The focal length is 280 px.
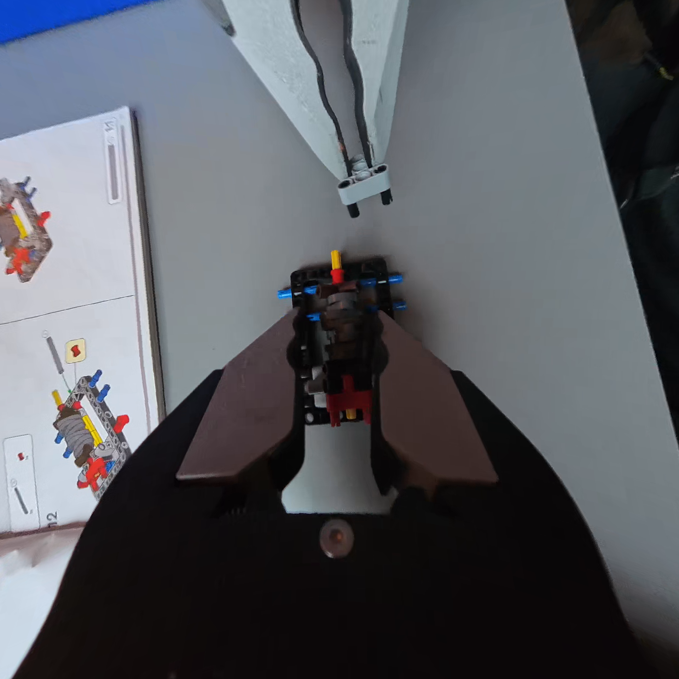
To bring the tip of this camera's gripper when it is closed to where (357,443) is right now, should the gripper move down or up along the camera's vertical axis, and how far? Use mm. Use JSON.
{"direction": "down", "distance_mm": 73}

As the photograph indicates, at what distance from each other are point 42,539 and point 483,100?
36.2 centimetres

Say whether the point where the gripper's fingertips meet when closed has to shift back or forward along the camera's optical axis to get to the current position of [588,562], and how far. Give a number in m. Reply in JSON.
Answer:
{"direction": "back", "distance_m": 0.102}

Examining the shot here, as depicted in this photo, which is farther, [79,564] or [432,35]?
[432,35]

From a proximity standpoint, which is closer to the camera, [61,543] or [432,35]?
[61,543]

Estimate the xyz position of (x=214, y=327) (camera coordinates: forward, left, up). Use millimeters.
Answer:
(175, 77, 8)

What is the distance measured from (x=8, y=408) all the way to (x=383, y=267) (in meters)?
0.244

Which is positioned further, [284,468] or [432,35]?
[432,35]

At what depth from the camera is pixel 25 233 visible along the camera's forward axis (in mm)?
191

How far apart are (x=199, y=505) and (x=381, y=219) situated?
16.6 cm

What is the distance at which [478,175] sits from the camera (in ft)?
0.558

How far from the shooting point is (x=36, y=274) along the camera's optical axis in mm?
186

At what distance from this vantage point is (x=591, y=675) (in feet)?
0.121

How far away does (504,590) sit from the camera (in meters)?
0.044

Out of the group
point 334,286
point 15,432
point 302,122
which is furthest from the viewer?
point 15,432

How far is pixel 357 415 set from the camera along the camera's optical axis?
0.481 ft

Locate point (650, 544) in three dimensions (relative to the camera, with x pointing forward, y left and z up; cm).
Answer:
(14.0, -15.3, -10.1)

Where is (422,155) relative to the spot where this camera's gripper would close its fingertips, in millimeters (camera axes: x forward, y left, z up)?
(23, -51, 98)

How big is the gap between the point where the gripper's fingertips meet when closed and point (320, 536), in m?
0.113

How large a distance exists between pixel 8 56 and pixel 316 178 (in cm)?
26.1

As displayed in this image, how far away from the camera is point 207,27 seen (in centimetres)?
20.0

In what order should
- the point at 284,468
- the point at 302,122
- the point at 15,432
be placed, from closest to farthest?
the point at 284,468 → the point at 302,122 → the point at 15,432

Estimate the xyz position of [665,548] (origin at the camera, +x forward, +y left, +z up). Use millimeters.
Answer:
(139, -159, -102)

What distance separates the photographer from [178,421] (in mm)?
76

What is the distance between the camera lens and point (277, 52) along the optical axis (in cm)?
9.9

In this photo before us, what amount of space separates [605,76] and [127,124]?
0.420m

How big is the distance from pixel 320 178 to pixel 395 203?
0.050 m
